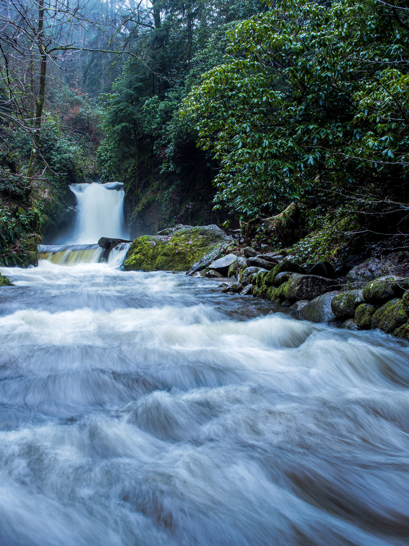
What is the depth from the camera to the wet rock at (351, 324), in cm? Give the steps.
Edge pixels: (340, 326), (359, 329)
Real span parallel to the image plane ≈ 28.6 cm
Span in pixels = √((359 − 340)² + (329 − 326)²) = 19 px
Focal length ≈ 300 px
Depth = focal length × real span ÷ span in pixels = 300 × 28.6 ÷ 19 = 451.6 cm
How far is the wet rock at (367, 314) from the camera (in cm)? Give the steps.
Edge pixels: (366, 303), (366, 329)
Real span parallel to the image plane ≈ 36.1 cm
Span in pixels = 329 − 303 = 26 px
Depth = focal length × real span ÷ span in pixels = 300 × 36.1 ÷ 26 = 416.5 cm
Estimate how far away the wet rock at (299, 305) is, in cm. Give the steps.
Edge pixels: (289, 308), (308, 301)
Real span parallel to the image plane ≈ 36.5 cm
Span in pixels = √((308 − 289)² + (308 − 301)²) = 20 px
Depth = focal length × real span ÷ span in pixels = 300 × 36.5 ÷ 20 = 547.5 cm
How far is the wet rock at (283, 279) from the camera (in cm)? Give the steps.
Edge pixels: (274, 283), (292, 272)
Real span parallel to the image plane ≈ 42.8 cm
Span in pixels = √((292 − 274)² + (283 − 272)²) = 21 px
Depth = focal length × real span ÷ span in pixels = 300 × 42.8 ÷ 21 = 611.4 cm
